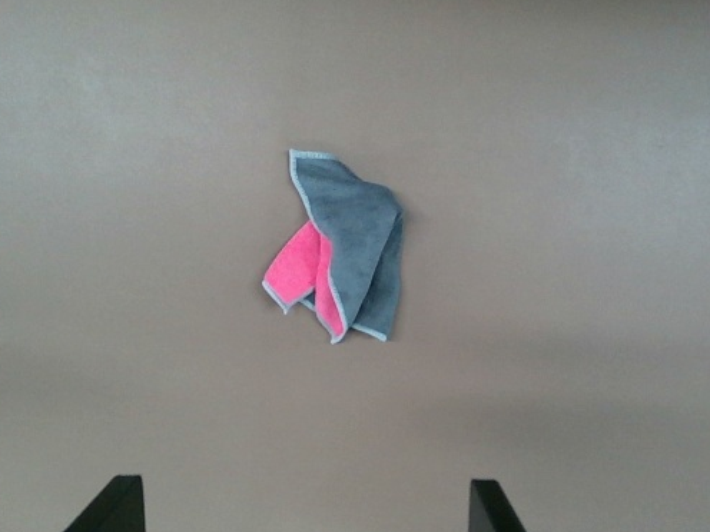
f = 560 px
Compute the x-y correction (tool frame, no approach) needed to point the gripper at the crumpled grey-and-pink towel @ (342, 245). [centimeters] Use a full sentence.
Pointing the fingers straight at the crumpled grey-and-pink towel @ (342, 245) calls for a shift of 0.9 cm right and 5.9 cm up.
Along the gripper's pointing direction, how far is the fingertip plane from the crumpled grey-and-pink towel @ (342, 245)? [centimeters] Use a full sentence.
Moving straight along its axis, the tool tip reaches the level of the crumpled grey-and-pink towel @ (342, 245) after 38.0 cm.
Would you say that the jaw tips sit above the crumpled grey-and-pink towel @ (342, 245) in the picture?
No.
